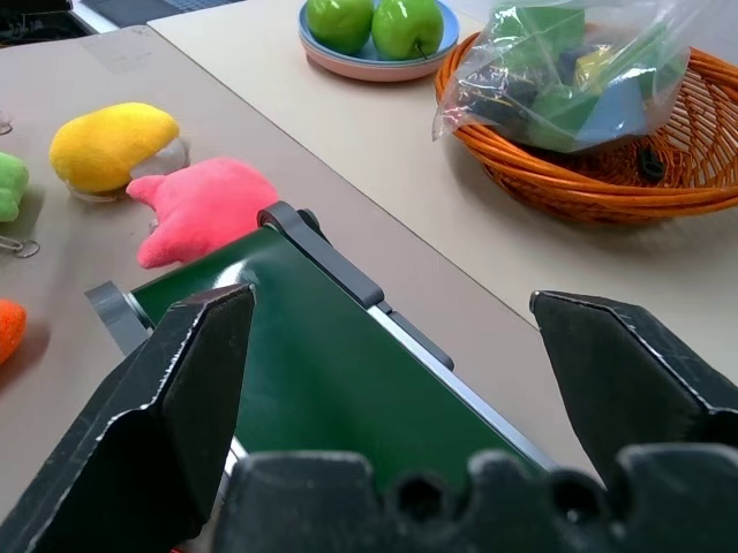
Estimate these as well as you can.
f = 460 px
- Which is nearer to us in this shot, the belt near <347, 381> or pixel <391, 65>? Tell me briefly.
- I'd say the belt near <347, 381>.
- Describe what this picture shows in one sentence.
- A gripper with black jaws is above a small green conveyor belt on a table, with colourful plush toys to the left and green apples on a plate and a wicker basket holding a plastic bag in the background.
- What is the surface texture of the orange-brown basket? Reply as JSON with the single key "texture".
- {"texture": "woven"}
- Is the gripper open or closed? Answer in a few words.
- It is open.
